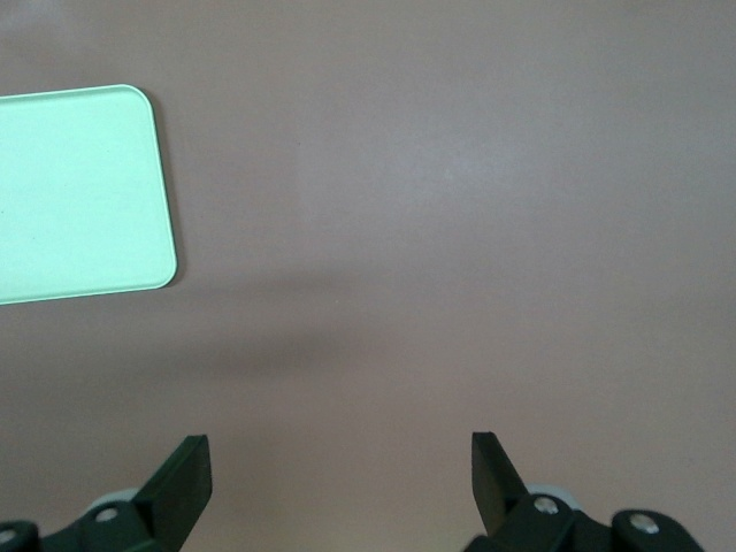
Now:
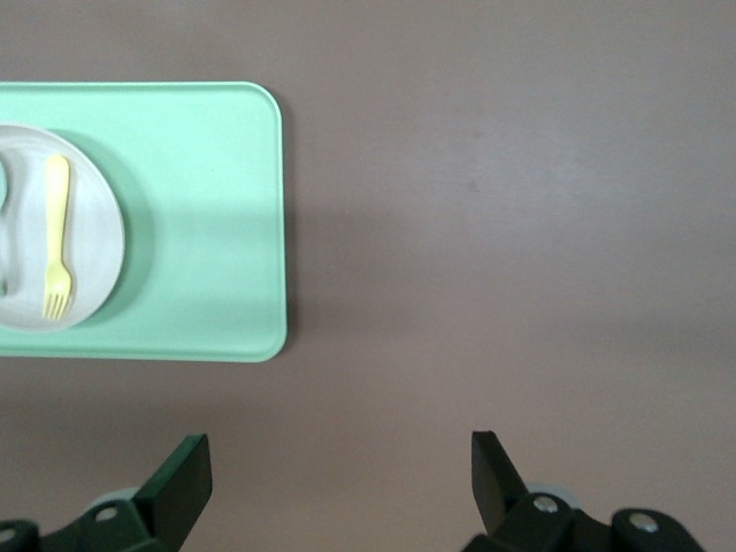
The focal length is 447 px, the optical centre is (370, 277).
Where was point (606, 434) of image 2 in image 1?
[422, 311]
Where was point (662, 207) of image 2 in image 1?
[429, 139]
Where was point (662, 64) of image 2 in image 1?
[409, 41]
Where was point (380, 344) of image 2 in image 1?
[247, 263]
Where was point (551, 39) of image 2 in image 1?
[331, 32]
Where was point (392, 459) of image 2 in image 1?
[270, 351]
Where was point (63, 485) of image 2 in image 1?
[24, 408]
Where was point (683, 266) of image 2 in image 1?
[452, 179]
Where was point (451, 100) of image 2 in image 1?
[270, 81]
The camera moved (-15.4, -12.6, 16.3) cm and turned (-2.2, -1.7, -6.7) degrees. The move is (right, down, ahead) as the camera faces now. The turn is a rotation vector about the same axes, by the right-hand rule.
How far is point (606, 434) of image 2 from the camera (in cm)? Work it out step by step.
In image 1: (422, 311)
Lens distortion: small
Corrected for the turn = (422, 311) rotated by (2.2, 1.7, 6.7) degrees = (432, 301)
Disparity in x = 432 - 606 = -174 px
Pixels from centre = 432 - 370 = 62 px
Depth = (focal length * move right - pixels from centre * move ahead) / disparity = (447 * (-15.4) - 62 * 16.3) / (-174) = (-6883.8 - 1010.6) / (-174) = -7894.4 / (-174) = 45.4 cm
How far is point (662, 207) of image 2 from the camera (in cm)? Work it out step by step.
In image 1: (429, 139)
Lens distortion: small
Corrected for the turn = (429, 139) rotated by (2.2, 1.7, 6.7) degrees = (460, 128)
Disparity in x = 460 - 662 = -202 px
Pixels from centre = 460 - 370 = 90 px
Depth = (focal length * move right - pixels from centre * move ahead) / disparity = (447 * (-15.4) - 90 * 16.3) / (-202) = (-6883.8 - 1467) / (-202) = -8350.8 / (-202) = 41.3 cm
